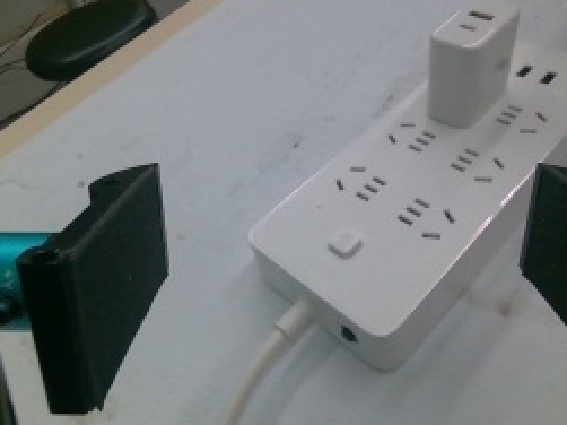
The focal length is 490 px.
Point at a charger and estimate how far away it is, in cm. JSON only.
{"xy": [468, 62], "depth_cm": 23.3}
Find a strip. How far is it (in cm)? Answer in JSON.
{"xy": [410, 222], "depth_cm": 22.2}
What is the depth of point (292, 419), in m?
0.199
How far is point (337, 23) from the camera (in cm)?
43.0
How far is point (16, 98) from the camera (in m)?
1.860
